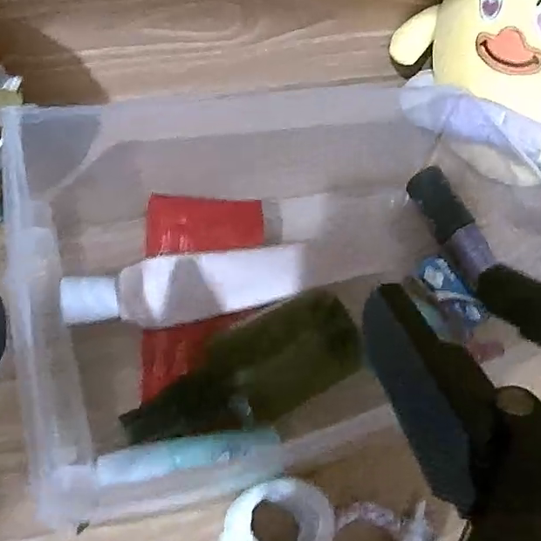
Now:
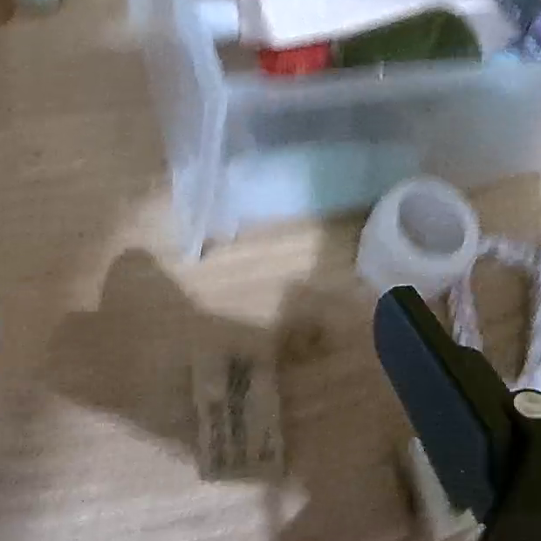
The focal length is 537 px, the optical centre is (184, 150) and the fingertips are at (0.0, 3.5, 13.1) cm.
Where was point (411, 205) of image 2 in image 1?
[263, 512]
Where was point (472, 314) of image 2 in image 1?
out of view
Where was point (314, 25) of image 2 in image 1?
[196, 309]
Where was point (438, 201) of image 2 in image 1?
[289, 505]
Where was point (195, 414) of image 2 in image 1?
out of view
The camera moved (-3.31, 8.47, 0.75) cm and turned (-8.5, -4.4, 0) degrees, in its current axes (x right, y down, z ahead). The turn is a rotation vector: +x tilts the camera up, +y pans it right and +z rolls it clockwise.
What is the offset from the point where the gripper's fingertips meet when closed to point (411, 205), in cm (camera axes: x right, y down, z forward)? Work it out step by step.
Match in image 1: (263, 512)
Lens distortion: too large to triangulate
Depth ~ 17.1 cm
Right of the camera ~ 7.7 cm
Down from the camera ~ 1.9 cm
Offset = (right, down, depth) - fingertips = (7.7, 1.9, 17.1) - (0.0, 3.5, 13.1) = (7.7, -1.6, 4.0) cm
Between the fingers? no
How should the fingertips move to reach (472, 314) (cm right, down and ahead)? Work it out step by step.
Match in image 1: out of view, so can't triangulate
Depth ~ 15.8 cm
Right of the camera ~ 9.8 cm
Down from the camera ~ 5.6 cm
Offset = (right, down, depth) - fingertips = (9.8, 5.6, 15.8) - (0.0, 3.5, 13.1) = (9.8, 2.1, 2.7) cm
Between the fingers? no
